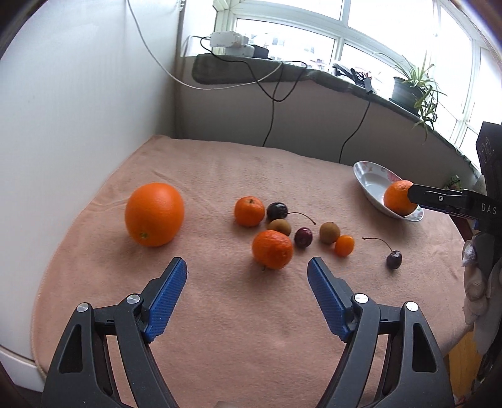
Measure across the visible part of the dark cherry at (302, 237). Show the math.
Actual size ≈ 2.2 cm
Edges: (296, 231), (310, 244)
Apparent size = √((310 − 296)² + (244 − 231)²) = 19 px
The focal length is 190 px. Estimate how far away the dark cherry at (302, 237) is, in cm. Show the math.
Distance = focal length × actual size / apparent size = 190 × 2.2 / 19 = 22.0 cm
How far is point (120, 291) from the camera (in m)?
0.14
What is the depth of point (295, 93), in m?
0.43
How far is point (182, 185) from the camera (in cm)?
27.3
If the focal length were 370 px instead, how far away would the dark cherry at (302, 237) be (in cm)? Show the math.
Distance = focal length × actual size / apparent size = 370 × 2.2 / 19 = 42.8 cm
